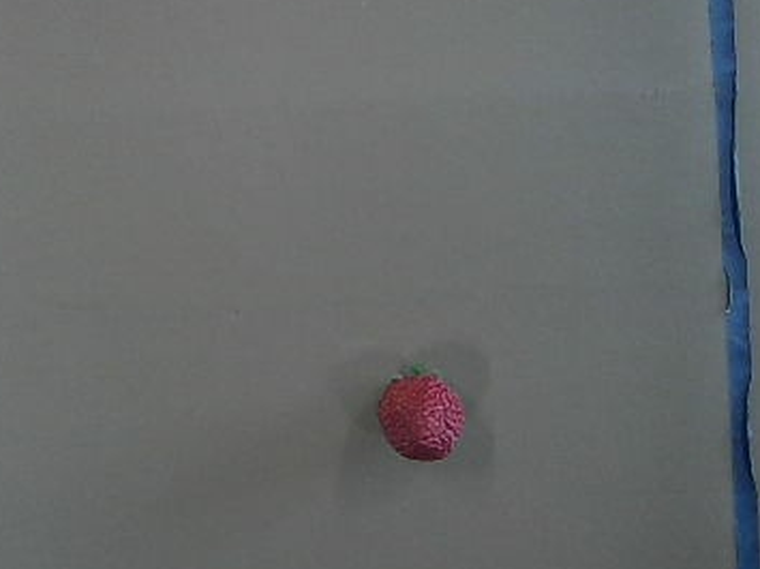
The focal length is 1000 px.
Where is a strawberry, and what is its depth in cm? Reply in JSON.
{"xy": [420, 407], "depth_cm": 35.0}
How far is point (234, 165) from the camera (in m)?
0.375
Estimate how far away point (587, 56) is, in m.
0.383
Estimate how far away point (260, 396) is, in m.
0.375
